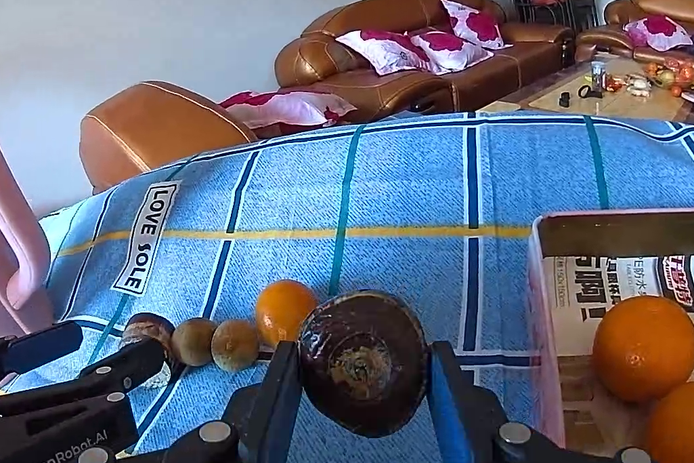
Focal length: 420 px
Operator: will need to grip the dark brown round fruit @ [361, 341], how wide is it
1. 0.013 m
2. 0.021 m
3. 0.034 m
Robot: 3.
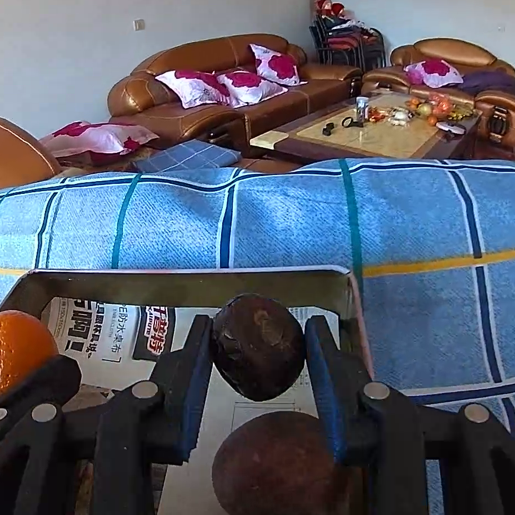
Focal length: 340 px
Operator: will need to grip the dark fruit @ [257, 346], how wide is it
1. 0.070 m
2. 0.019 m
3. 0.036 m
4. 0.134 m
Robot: 3.
